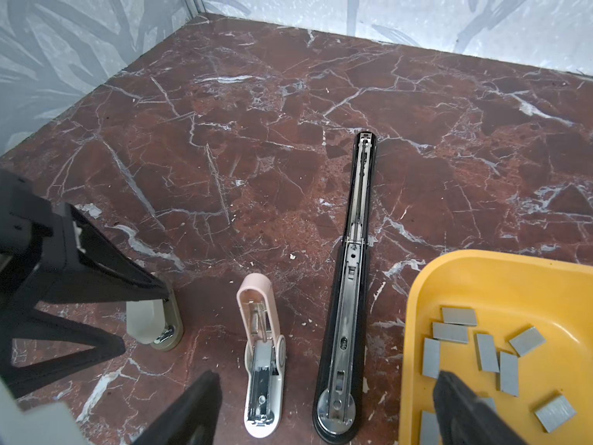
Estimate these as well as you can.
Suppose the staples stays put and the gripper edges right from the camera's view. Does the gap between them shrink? yes
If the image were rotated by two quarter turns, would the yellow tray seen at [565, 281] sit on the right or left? left
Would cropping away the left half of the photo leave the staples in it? yes
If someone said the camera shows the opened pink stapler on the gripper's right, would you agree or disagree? disagree
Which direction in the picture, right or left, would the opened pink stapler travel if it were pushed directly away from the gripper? left
